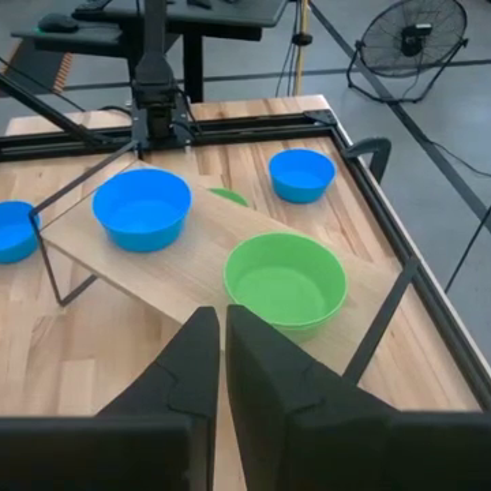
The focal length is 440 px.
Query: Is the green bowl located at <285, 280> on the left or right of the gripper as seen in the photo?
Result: Right.
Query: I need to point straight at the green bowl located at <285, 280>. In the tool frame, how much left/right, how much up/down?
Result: Right: 4.0 inches, down: 5.6 inches.
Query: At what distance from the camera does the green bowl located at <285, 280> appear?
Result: About 18.7 inches.
